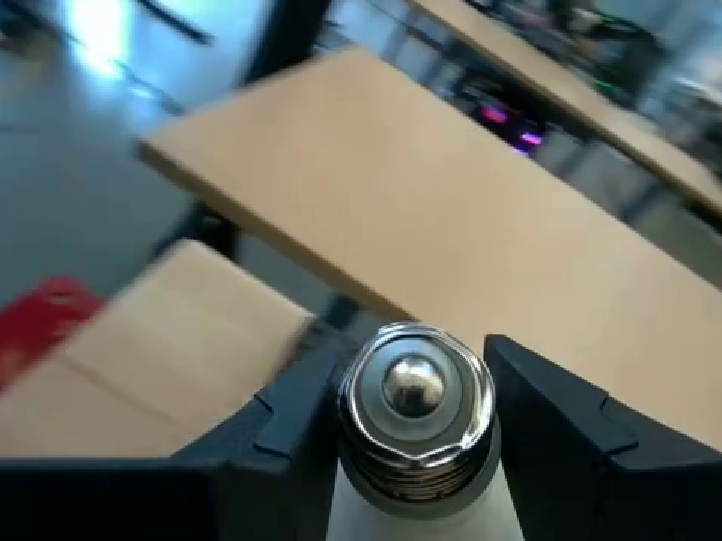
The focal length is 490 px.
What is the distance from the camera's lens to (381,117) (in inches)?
32.36

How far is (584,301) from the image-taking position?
0.69 metres

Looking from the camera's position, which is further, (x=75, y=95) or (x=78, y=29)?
(x=78, y=29)

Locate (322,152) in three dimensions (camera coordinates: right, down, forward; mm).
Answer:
(-51, -157, 652)

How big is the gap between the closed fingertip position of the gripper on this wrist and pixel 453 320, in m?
0.43

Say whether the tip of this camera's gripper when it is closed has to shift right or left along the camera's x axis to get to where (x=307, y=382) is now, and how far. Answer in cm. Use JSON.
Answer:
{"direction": "left", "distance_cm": 2.3}

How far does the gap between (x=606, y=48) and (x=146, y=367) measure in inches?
121.11

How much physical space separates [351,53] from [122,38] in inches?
63.00

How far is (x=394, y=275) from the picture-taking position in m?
0.54

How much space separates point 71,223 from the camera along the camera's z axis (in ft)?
4.42

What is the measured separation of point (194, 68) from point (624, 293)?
2.06 m

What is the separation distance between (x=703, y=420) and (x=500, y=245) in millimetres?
344

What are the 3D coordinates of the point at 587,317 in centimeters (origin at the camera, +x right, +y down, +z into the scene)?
(31.2, 6.5, 65.9)

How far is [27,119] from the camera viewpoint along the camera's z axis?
155.4 cm

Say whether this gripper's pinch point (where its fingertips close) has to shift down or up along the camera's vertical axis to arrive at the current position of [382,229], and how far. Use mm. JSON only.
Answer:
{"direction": "up", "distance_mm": 70}

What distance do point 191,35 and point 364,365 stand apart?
2.73m

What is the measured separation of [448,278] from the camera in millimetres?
576

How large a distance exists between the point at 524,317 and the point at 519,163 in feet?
1.60

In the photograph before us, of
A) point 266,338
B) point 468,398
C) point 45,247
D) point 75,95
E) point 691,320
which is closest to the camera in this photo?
point 468,398

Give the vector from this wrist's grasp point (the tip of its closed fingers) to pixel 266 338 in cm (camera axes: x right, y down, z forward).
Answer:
(-8.5, 3.2, 26.4)

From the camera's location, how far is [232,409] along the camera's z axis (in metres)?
0.32

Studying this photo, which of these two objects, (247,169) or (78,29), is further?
(78,29)

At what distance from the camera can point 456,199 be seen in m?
0.73

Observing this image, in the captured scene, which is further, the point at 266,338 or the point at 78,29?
the point at 78,29

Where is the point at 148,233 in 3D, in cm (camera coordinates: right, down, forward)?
(-62.1, -10.8, 144.1)

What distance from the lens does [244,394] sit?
13.16 inches

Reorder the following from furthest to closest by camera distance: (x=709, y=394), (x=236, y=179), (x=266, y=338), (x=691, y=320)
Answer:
(x=691, y=320)
(x=709, y=394)
(x=236, y=179)
(x=266, y=338)
